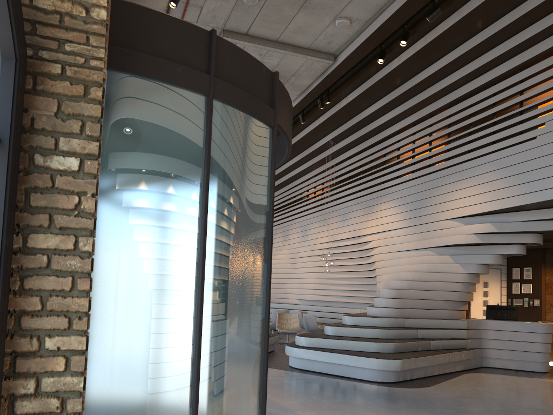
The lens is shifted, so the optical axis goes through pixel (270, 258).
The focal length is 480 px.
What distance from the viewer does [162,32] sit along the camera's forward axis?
2572mm

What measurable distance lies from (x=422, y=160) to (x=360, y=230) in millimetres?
2752

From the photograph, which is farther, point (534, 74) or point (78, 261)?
point (534, 74)

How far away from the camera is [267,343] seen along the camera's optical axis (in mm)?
3102

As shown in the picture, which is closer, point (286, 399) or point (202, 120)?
point (202, 120)

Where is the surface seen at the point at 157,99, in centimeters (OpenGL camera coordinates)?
(-60, 85, -254)

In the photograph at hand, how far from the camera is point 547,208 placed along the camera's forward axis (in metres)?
8.04

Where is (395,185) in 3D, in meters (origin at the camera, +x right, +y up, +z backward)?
(3.01, 1.77, -11.49)

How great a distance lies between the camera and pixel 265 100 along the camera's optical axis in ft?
10.3

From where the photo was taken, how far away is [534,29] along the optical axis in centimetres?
734

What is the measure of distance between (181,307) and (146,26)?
1512 mm

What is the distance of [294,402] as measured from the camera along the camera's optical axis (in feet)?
18.5

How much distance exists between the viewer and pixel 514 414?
17.8 feet

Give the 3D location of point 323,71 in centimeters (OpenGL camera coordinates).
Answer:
(112, 398, -1010)

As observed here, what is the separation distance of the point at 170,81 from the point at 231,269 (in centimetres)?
110

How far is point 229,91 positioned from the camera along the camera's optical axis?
2.81 metres

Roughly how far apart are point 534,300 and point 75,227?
11.2 metres

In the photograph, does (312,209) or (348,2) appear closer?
(348,2)

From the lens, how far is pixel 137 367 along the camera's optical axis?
2426 millimetres

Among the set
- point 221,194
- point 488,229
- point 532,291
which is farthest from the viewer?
point 532,291

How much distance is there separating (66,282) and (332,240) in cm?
1248

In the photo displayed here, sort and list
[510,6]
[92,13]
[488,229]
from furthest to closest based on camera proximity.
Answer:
[488,229] > [510,6] > [92,13]

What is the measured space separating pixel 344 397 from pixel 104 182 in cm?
451
